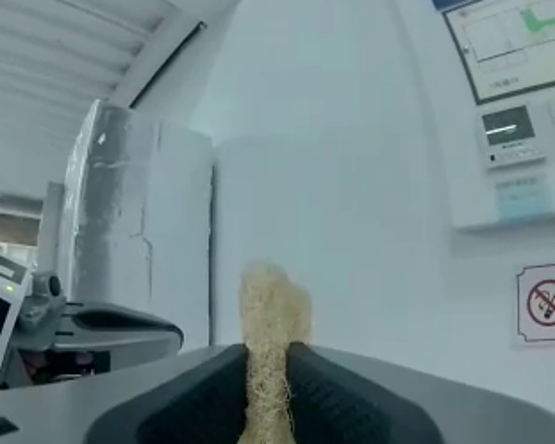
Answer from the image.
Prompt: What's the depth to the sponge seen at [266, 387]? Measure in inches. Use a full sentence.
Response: The sponge seen at [266, 387] lies at roughly 4 in from the camera.

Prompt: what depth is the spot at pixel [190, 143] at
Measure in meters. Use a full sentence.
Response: The spot at pixel [190, 143] has a depth from the camera of 0.74 m.

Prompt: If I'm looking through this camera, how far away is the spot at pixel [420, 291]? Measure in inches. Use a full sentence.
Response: Relative to the camera, the spot at pixel [420, 291] sits at a depth of 16 in.

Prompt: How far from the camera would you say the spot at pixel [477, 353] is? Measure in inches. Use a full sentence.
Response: Seen from the camera, the spot at pixel [477, 353] lies at a depth of 13 in.

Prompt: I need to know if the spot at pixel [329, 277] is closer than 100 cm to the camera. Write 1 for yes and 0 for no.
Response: 1

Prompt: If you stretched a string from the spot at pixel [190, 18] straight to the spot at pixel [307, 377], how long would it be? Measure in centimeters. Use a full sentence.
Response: distance from the spot at pixel [190, 18] to the spot at pixel [307, 377] is roughly 150 cm

